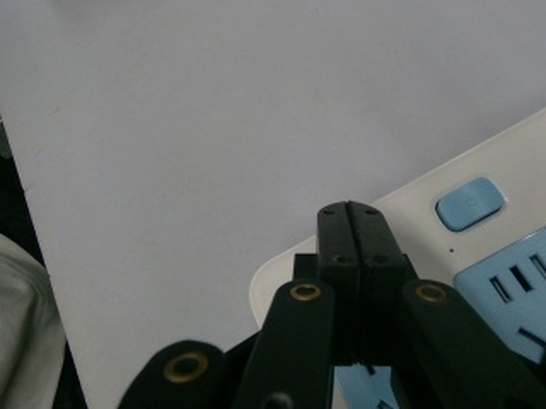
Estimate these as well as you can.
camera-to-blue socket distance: 0.10 meters.
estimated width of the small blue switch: 0.01 meters.
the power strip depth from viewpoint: 0.11 meters.
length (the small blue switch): 0.02 meters.
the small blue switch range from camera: 0.11 meters.
